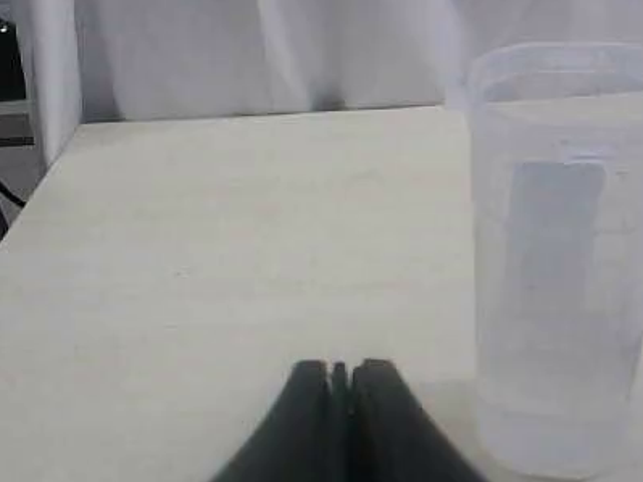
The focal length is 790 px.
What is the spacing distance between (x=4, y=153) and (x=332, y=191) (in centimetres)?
39.0

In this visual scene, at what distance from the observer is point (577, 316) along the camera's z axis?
0.29 meters

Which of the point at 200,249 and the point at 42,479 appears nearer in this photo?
the point at 42,479

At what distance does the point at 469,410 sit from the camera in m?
0.37

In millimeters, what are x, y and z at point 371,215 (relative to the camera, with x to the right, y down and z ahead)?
(34, -17, 532)

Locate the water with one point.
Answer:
[551,432]

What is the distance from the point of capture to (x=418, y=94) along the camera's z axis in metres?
0.68

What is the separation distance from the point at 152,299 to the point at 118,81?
282mm

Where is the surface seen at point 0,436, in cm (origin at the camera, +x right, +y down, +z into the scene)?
(-15.2, 9.3, 38.8)

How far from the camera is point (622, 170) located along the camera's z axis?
0.25 metres

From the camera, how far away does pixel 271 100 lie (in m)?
0.69

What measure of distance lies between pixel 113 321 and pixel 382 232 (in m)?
0.17

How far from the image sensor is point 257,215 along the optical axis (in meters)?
0.55

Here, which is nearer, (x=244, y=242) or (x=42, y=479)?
(x=42, y=479)

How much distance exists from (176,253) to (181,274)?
0.03 m

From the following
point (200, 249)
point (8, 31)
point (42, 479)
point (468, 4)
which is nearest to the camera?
point (42, 479)

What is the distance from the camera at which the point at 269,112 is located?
0.69 m

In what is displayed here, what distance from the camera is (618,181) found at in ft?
0.82
